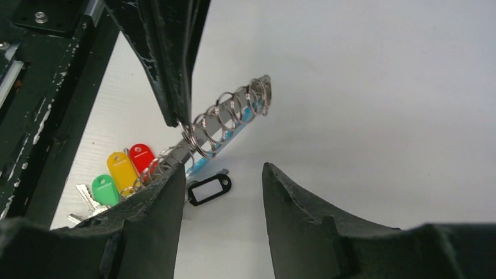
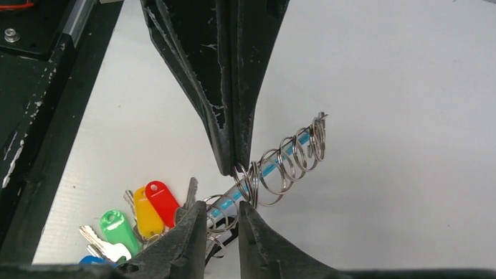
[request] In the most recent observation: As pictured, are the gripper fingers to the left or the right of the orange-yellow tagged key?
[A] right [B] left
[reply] [A]
